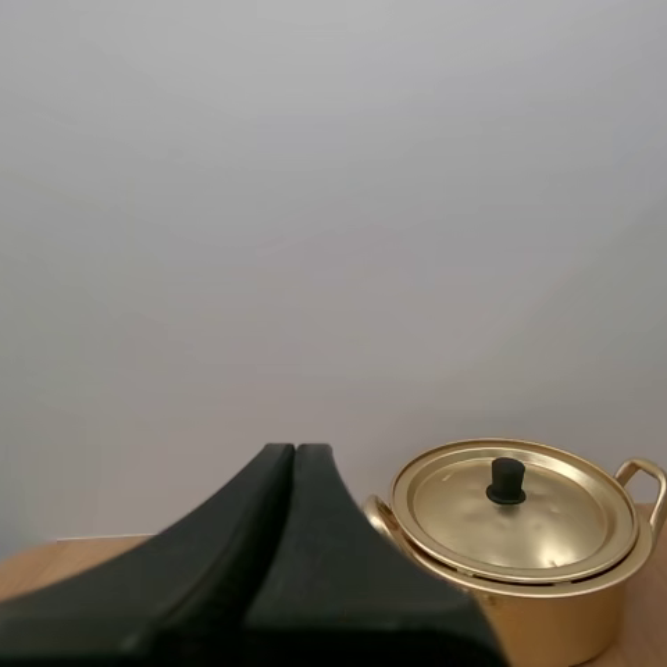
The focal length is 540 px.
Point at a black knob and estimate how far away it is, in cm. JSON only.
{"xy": [507, 471], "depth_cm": 36.9}
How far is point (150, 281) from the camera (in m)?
0.466
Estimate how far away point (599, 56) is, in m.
0.423
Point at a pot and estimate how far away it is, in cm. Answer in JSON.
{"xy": [520, 521], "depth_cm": 35.4}
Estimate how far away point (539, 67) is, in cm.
42.4
